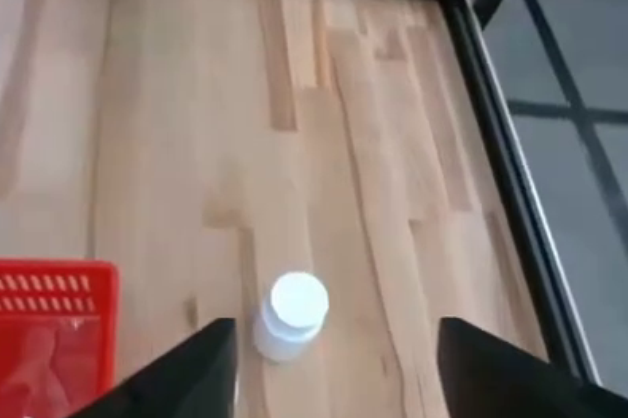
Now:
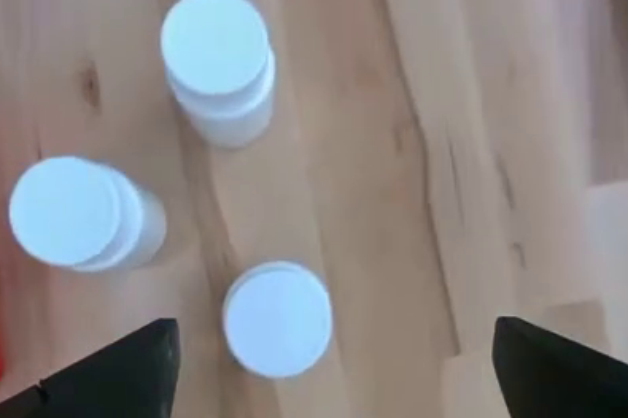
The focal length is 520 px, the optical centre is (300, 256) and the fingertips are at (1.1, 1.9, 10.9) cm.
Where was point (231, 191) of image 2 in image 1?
[275, 390]
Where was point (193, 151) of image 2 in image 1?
[250, 361]
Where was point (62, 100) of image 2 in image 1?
[171, 317]
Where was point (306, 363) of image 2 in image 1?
out of view
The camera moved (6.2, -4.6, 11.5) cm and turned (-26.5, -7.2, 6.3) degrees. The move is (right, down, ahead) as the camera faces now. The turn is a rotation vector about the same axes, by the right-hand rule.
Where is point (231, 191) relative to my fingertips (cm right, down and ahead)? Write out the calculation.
In image 1: (275, 390)
Lens distortion: small
Without the rotation = (275, 390) rotated by (26.5, 7.2, -6.3) degrees = (343, 143)
Disparity in x = 343 - 231 = 112 px
Pixels from centre = 343 - 300 = 43 px
Depth = (focal length × move right - pixels from centre × move ahead) / disparity = (520 × 6.2 - 43 × 11.5) / 112 = (3224 - 494.5) / 112 = 2729.5 / 112 = 24.4 cm
Right of the camera = (x - centre x) × depth / focal length = (231 - 300) × 24.4 / 520 = -3.2 cm
Down from the camera = (y - centre y) × depth / focal length = (191 - 256) × 24.4 / 520 = -3.0 cm
Offset = (right, down, depth) - fingertips = (-3.2, -3.0, 24.4) - (1.1, 1.9, 10.9) = (-4.3, -4.9, 13.5) cm
Between the fingers? no
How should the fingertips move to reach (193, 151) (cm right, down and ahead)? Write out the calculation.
In image 1: (250, 361)
Lens distortion: small
Without the rotation = (250, 361) rotated by (26.5, 7.2, -6.3) degrees = (315, 117)
Disparity in x = 315 - 193 = 122 px
Pixels from centre = 315 - 300 = 15 px
Depth = (focal length × move right - pixels from centre × move ahead) / disparity = (520 × 6.2 - 15 × 11.5) / 122 = (3224 - 172.5) / 122 = 3051.5 / 122 = 25.0 cm
Right of the camera = (x - centre x) × depth / focal length = (193 - 300) × 25.0 / 520 = -5.1 cm
Down from the camera = (y - centre y) × depth / focal length = (151 - 256) × 25.0 / 520 = -5.0 cm
Offset = (right, down, depth) - fingertips = (-5.1, -5.0, 25.0) - (1.1, 1.9, 10.9) = (-6.2, -6.9, 14.1) cm
Between the fingers? no
